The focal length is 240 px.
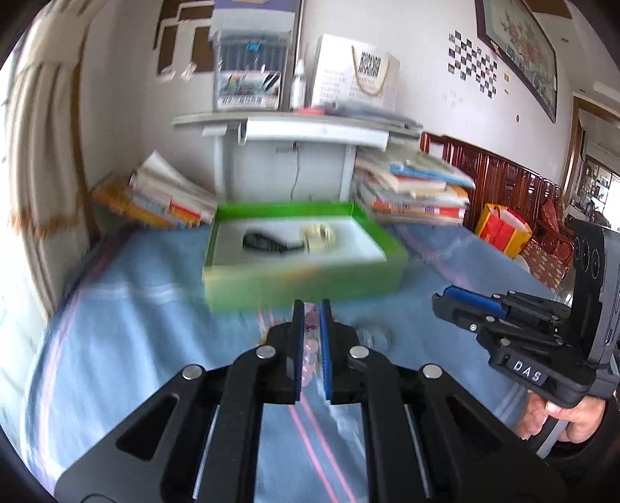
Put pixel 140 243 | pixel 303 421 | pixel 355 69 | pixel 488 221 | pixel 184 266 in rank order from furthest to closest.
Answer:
pixel 488 221 > pixel 355 69 > pixel 140 243 > pixel 184 266 > pixel 303 421

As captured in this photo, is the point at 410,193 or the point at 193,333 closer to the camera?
the point at 193,333

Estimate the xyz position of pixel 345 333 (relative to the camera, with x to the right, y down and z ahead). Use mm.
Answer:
(15, 36, 93)

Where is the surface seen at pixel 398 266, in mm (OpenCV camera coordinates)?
(126, 29, 321)

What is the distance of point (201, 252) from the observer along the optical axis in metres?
0.407

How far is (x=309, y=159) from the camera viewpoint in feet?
2.126

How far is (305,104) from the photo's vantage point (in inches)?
18.61

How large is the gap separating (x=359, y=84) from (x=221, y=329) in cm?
56.9

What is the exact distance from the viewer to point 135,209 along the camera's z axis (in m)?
0.406

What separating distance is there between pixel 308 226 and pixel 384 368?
1.342 feet

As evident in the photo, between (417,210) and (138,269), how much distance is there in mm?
641

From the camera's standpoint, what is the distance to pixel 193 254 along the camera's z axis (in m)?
0.396

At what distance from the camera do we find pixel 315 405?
0.654 ft

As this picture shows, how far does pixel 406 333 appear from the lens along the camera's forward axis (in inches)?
11.29

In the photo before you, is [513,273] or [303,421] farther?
[513,273]

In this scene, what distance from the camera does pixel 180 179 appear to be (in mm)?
409

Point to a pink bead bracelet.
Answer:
[310, 351]

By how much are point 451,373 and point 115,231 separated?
68.6 centimetres
